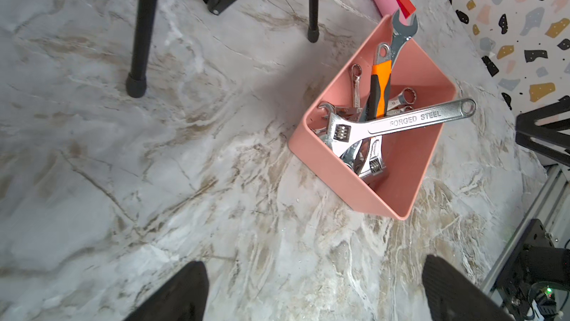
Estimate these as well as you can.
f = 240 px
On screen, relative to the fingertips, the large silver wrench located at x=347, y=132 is higher.
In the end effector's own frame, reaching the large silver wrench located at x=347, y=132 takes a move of 3.9 cm right, 4.7 cm down and 21.0 cm forward.
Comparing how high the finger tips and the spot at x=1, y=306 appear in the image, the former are higher.
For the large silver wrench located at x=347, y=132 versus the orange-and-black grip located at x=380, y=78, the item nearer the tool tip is the large silver wrench.
